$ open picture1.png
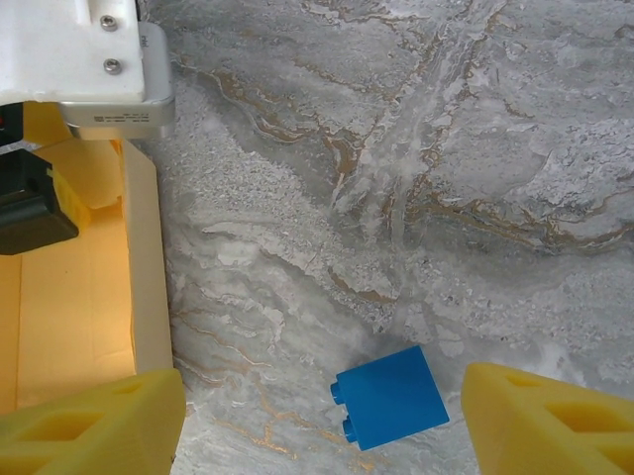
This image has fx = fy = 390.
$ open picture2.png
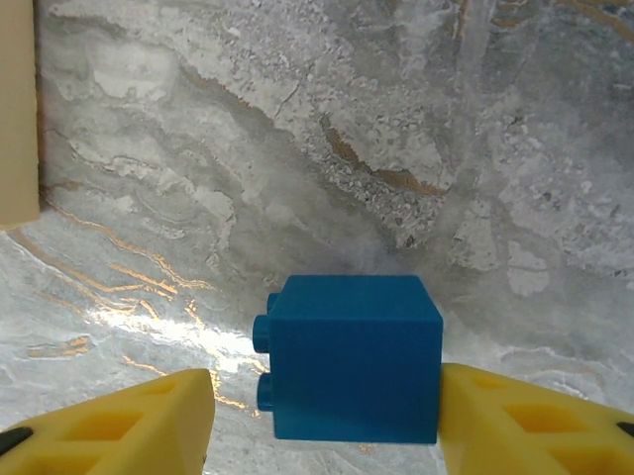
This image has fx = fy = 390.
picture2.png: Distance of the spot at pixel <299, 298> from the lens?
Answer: approximately 0.095 m
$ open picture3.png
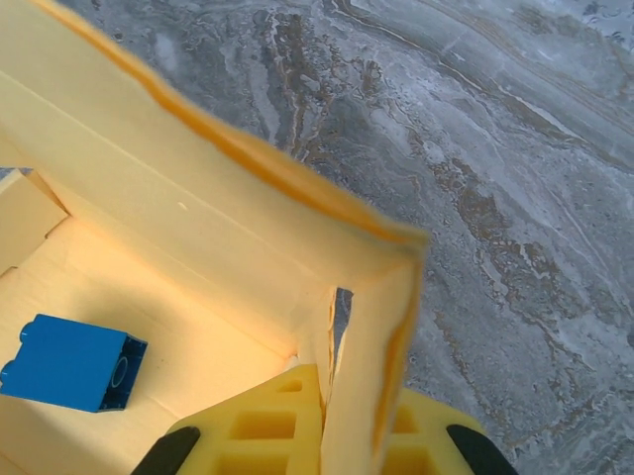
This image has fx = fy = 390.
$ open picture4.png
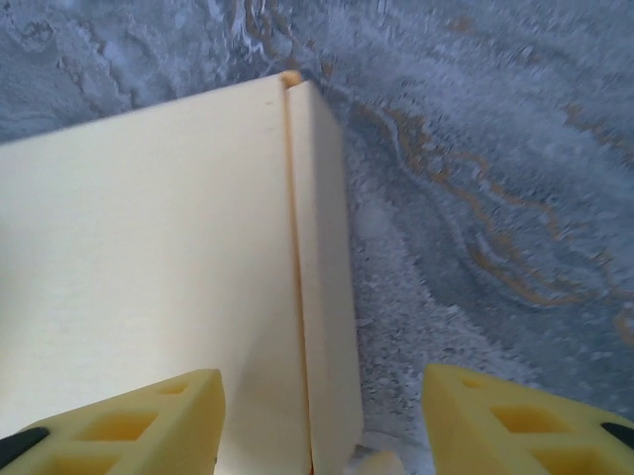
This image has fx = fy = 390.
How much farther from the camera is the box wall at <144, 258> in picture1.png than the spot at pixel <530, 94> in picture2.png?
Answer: 0.105 m
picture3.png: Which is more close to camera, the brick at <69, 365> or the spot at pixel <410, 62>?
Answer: the brick at <69, 365>
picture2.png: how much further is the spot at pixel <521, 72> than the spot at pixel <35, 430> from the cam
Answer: approximately 0.035 m
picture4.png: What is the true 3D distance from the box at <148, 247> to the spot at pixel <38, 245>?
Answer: approximately 0.046 m
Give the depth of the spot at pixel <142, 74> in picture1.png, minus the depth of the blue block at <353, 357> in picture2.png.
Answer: 0.058 m
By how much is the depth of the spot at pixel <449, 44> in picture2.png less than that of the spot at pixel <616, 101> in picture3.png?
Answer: 0.185 m
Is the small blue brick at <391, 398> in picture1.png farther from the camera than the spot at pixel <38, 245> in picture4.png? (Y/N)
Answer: Y
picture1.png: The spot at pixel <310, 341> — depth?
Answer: approximately 0.204 m
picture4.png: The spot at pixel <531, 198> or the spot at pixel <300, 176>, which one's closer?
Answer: the spot at pixel <300, 176>
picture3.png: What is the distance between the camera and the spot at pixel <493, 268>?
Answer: approximately 0.226 m
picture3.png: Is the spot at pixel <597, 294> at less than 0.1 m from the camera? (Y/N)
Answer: N
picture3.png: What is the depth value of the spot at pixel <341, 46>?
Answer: approximately 0.273 m
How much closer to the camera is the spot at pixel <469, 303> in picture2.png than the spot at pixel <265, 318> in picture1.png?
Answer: 0.098 m
